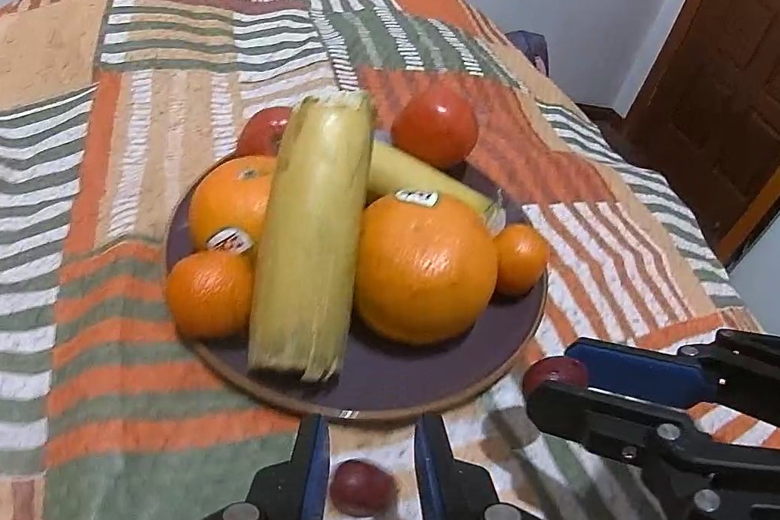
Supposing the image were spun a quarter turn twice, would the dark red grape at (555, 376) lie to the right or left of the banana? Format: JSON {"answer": "left"}
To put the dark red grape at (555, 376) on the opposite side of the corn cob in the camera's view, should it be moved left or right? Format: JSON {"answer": "left"}
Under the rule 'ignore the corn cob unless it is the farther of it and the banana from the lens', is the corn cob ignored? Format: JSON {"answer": "yes"}
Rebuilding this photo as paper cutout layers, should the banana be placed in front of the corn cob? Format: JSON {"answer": "no"}
